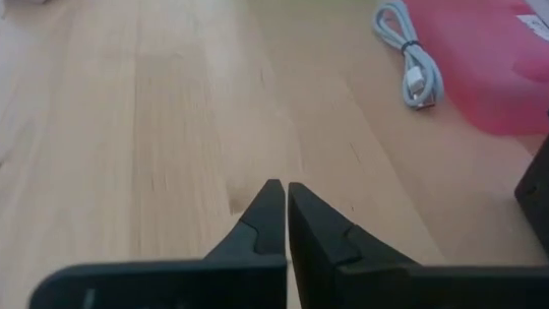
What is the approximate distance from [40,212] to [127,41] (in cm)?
13.8

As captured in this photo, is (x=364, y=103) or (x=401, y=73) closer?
(x=364, y=103)

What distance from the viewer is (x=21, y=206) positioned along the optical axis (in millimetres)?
147

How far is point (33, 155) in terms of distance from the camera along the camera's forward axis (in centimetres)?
16.5

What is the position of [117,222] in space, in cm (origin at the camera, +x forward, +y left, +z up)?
(14.8, 7.1, -3.1)

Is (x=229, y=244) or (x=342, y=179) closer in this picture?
(x=229, y=244)

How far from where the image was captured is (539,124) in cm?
20.6

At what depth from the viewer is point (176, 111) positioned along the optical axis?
19.4 centimetres

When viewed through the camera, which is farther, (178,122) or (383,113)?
(383,113)

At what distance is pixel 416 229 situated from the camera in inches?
6.41

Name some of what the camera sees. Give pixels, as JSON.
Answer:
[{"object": "coiled bluish cable", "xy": [410, 63]}]

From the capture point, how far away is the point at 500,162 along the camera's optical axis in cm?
19.7

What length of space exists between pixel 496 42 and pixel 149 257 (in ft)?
0.694

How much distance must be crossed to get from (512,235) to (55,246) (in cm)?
21.3

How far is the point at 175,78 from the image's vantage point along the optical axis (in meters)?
0.212

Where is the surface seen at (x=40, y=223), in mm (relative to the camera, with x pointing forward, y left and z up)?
(143, 104, -31)

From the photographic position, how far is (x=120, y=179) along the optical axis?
0.162 meters

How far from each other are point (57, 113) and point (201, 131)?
0.275 ft
